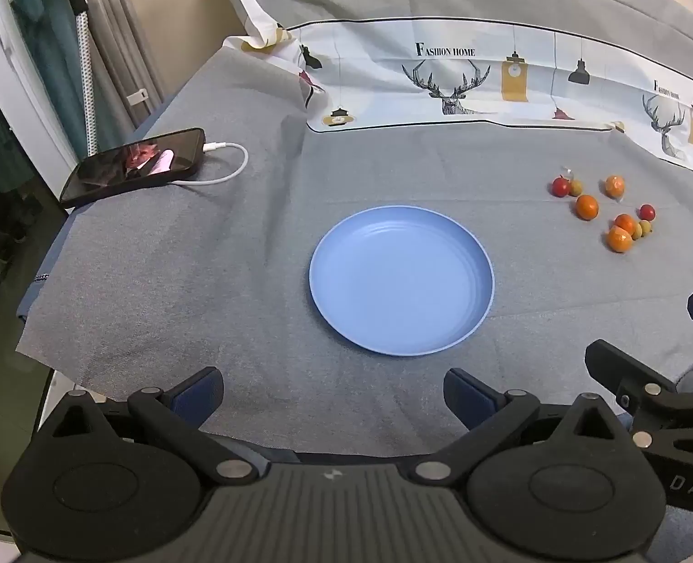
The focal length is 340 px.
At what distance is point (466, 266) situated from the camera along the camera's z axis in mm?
369

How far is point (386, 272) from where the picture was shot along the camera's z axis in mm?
377

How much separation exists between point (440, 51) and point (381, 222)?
44.2cm

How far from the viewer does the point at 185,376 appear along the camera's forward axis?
8.68 inches

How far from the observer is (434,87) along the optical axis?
61.4cm

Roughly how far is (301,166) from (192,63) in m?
0.66

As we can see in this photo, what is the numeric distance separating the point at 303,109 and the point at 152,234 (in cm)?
34.4

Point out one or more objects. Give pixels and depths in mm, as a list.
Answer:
- empty blue plate (341,276): 373 mm
- phone (134,166): 270 mm
- printed deer-pattern sheet (459,75): 585 mm

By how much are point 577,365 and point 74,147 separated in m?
1.15

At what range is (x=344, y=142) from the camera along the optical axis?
0.55 metres

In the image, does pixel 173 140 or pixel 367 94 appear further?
pixel 367 94

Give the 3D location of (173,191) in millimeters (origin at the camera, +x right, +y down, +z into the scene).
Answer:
(-155, -82, 270)

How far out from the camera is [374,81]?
60.8 cm

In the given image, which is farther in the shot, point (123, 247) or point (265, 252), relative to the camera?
point (265, 252)

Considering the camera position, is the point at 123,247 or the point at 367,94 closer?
the point at 123,247

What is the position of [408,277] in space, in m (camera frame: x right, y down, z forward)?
(0.069, -0.004, 0.372)

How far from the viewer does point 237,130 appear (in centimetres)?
36.2

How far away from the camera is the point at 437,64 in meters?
0.57
